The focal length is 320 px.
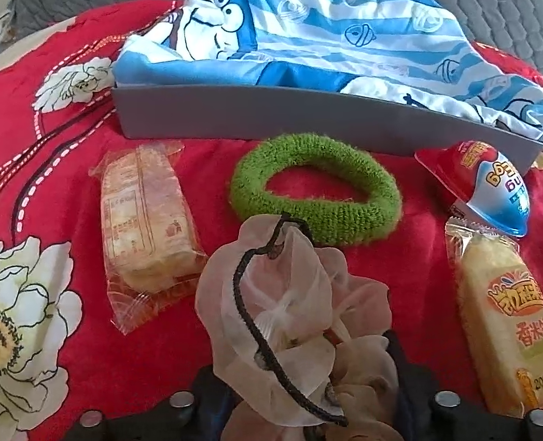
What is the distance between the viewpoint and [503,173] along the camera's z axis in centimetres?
13.5

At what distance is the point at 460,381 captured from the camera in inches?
3.95

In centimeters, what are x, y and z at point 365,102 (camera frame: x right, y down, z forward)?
(5.2, -6.9, 17.1)

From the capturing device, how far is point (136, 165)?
15.0 cm

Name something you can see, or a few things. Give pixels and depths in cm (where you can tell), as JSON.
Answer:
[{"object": "beige organza scrunchie", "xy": [303, 366], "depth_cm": 8.1}, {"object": "green scrunchie", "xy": [316, 195]}]

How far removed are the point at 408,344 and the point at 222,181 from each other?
0.408 ft

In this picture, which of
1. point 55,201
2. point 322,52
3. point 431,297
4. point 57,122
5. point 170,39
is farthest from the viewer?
point 322,52

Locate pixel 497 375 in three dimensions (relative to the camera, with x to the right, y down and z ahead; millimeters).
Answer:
(81, 55, 85)

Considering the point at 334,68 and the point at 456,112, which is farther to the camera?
the point at 334,68

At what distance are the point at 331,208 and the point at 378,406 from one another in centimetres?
8.4

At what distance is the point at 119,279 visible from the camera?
0.371ft

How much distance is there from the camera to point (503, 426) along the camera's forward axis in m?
0.053

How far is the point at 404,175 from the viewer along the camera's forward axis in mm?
179

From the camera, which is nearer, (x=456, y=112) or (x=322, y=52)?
(x=456, y=112)

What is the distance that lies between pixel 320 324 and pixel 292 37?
0.338m

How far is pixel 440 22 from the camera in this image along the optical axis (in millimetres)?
276

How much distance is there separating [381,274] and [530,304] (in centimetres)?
6.8

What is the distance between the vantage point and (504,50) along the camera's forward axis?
507 millimetres
